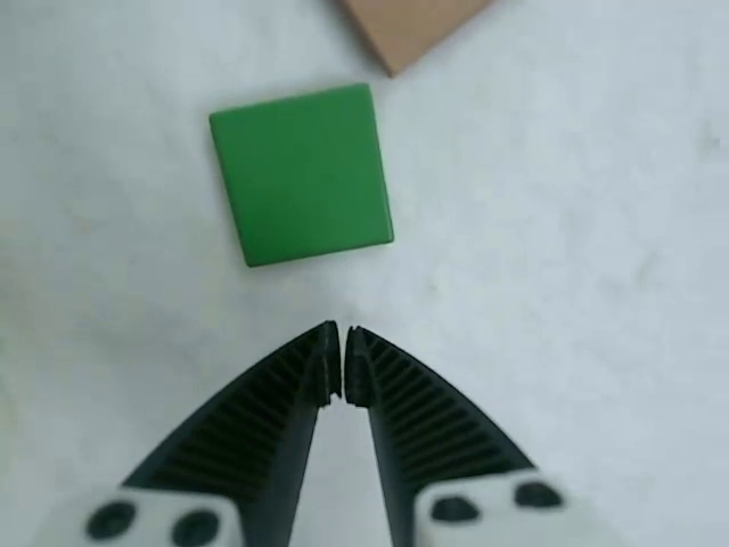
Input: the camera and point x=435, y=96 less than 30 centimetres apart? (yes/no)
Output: yes
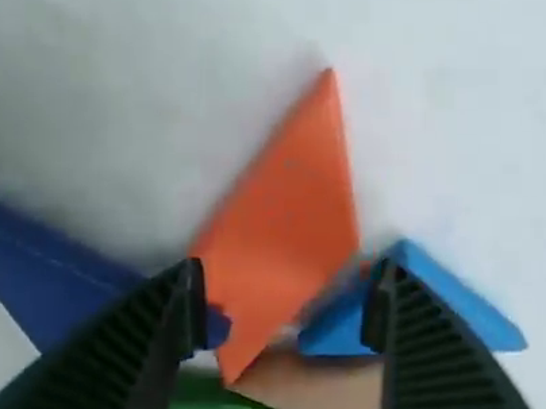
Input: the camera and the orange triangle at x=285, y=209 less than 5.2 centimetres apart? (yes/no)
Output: no
